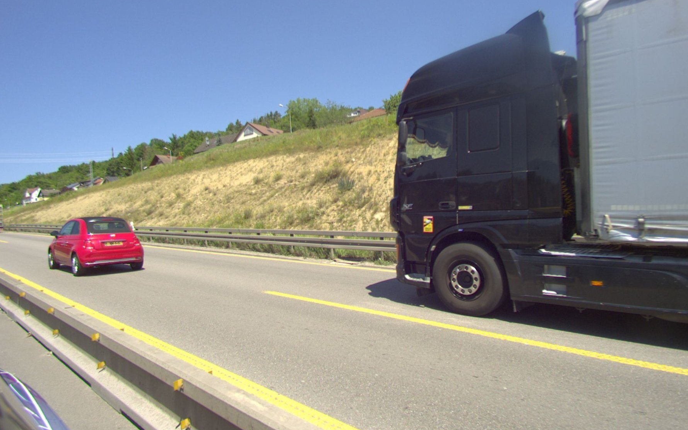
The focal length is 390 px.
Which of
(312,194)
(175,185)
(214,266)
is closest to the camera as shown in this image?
(214,266)

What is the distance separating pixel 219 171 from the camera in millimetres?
37247

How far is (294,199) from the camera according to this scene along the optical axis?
75.8 ft

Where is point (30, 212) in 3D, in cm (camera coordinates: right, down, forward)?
(-5986, -45, 7297)

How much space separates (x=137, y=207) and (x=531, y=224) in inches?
1622

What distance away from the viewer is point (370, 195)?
1946 centimetres

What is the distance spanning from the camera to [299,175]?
2632 cm

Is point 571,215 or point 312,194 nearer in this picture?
point 571,215

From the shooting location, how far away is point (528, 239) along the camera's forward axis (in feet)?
18.2

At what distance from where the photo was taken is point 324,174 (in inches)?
928

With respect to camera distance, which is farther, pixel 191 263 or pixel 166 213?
pixel 166 213

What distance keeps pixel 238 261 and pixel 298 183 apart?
42.6ft

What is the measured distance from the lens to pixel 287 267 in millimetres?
10876

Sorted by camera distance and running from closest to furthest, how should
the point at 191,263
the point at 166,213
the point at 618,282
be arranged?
1. the point at 618,282
2. the point at 191,263
3. the point at 166,213

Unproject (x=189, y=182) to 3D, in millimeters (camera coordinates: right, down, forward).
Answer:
(-15531, -3175, 38453)

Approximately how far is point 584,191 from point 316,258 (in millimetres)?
9126

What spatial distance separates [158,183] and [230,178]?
16.4m

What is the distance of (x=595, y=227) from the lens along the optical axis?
4.52 metres

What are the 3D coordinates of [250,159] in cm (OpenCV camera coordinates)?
(-887, -514, 3643)

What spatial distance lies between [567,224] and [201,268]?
9513mm

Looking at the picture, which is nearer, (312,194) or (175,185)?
(312,194)

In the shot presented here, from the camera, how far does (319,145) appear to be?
29644mm

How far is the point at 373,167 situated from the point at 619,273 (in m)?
18.4
